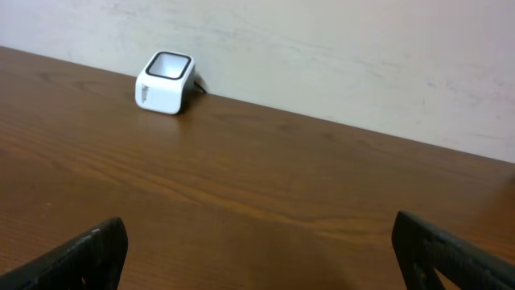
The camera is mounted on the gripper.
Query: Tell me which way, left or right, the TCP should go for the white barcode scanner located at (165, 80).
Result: To center on the white barcode scanner located at (165, 80), the arm must translate left.
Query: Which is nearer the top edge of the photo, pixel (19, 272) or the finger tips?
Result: The finger tips are closer to the top edge than pixel (19, 272).
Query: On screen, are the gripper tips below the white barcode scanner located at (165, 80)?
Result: Yes.
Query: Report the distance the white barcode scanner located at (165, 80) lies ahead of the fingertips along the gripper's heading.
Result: Depth-wise, along the approach, the white barcode scanner located at (165, 80) lies in front of the fingers by 0.413 m.
